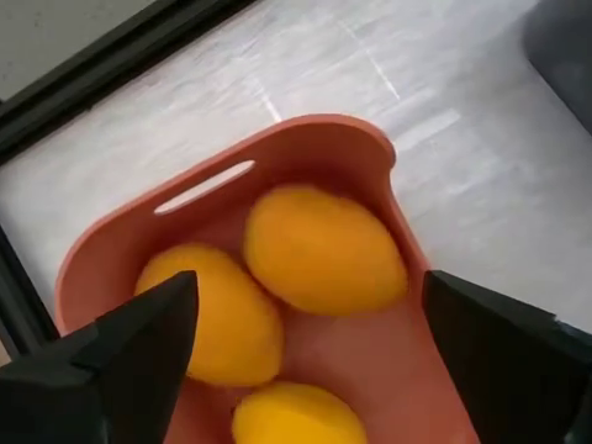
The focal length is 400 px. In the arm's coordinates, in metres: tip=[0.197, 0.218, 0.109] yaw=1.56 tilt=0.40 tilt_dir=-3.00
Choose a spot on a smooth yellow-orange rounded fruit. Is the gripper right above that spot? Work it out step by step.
Smooth yellow-orange rounded fruit: at (237, 353)
Going straight down, the gripper lands at: (308, 278)
Error right in the picture ≈ -0.032 m
Error up in the picture ≈ -0.033 m
Picture right, in the arm's axes = (cos(yaw), sin(yaw)) = (cos(1.56), sin(1.56)) = (0.011, 1.000)
Picture up, in the arm's axes = (-sin(yaw), cos(yaw)) = (-1.000, 0.011)
Move = error right * picture right + error up * picture up = -0.032 * (0.011, 1.000) + (-0.033) * (-1.000, 0.011) = (0.033, -0.032) m
New position = tip + move = (0.197, 0.218) + (0.033, -0.032) = (0.230, 0.186) m
Distance to move = sqrt(0.033^2 + (-0.032)^2) = 0.046 m
Lined up (within 0.02 m)? 0.046 >= 0.02, so no
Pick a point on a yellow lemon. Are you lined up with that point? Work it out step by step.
Yellow lemon: at (291, 413)
Going straight down, the gripper lands at: (308, 278)
Error right in the picture ≈ -0.008 m
Error up in the picture ≈ -0.063 m
Picture right, in the arm's axes = (cos(yaw), sin(yaw)) = (cos(1.56), sin(1.56)) = (0.011, 1.000)
Picture up, in the arm's axes = (-sin(yaw), cos(yaw)) = (-1.000, 0.011)
Move = error right * picture right + error up * picture up = -0.008 * (0.011, 1.000) + (-0.063) * (-1.000, 0.011) = (0.063, -0.009) m
New position = tip + move = (0.197, 0.218) + (0.063, -0.009) = (0.260, 0.209) m
Distance to move = sqrt(0.063^2 + (-0.009)^2) = 0.064 m
Lined up (within 0.02 m)? 0.064 >= 0.02, so no
